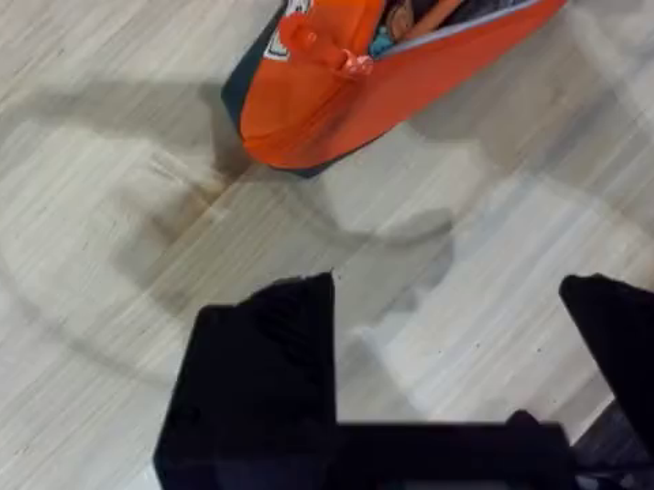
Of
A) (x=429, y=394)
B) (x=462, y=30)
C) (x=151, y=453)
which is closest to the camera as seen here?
(x=462, y=30)

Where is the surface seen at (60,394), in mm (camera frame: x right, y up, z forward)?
(-166, -93, 311)

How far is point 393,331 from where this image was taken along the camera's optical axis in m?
0.362

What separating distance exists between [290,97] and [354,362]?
7.70 inches

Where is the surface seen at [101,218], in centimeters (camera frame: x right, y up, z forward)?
(-13.5, 1.6, 30.1)

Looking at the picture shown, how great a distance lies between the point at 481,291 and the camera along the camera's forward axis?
0.376 meters

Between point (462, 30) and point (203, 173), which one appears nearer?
point (462, 30)

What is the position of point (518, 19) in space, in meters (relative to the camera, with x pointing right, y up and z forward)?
(0.096, 0.113, 0.248)

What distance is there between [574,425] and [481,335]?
0.131 metres

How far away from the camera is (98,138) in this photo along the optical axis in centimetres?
29.4

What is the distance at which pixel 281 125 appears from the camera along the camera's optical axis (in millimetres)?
261

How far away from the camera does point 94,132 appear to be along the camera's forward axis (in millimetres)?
293

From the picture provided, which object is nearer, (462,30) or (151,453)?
(462,30)

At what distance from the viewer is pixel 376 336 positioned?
0.360 metres

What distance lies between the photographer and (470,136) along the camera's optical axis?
1.160 feet

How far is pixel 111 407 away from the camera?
320 mm

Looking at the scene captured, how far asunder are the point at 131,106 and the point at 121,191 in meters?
0.050

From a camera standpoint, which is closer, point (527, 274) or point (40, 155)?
point (40, 155)

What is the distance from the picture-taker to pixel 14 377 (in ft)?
0.994

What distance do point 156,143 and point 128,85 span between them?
3.6 cm

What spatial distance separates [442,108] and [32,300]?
0.290m

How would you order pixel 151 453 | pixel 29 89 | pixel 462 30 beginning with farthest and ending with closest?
pixel 151 453 > pixel 29 89 > pixel 462 30

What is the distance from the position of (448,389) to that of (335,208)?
0.557 feet
